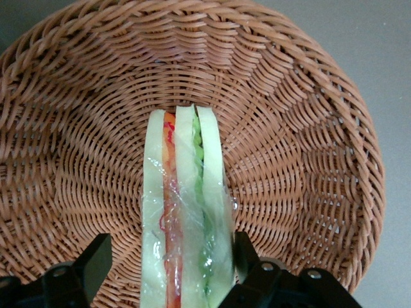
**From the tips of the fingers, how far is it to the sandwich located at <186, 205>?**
~3.2 cm.

